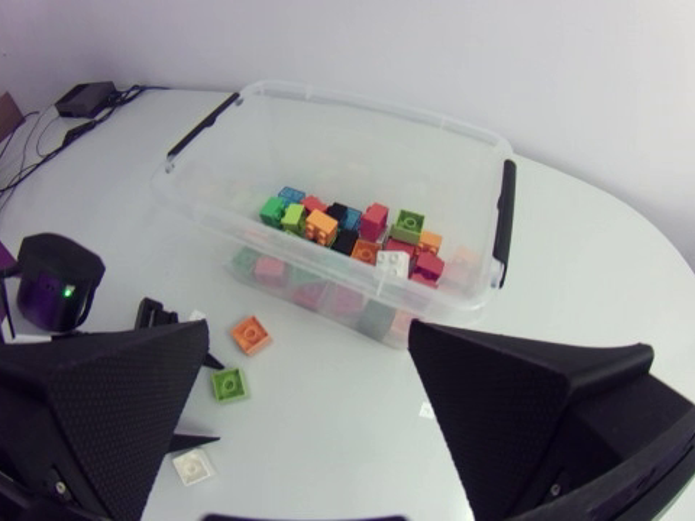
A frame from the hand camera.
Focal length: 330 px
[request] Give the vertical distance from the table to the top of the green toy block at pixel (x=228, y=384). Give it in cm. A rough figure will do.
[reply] 2
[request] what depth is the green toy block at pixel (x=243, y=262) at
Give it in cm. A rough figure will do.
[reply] 33
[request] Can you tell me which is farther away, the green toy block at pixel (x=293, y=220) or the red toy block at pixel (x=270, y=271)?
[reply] green toy block
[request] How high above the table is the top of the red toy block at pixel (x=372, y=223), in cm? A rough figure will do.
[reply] 6
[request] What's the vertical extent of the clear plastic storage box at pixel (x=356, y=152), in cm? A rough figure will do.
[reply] 18
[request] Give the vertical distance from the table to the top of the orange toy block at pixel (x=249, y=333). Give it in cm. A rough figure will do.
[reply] 2
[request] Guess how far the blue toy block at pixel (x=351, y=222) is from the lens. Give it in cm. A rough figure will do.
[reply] 40
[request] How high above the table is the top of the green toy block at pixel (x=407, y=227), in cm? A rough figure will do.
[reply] 6
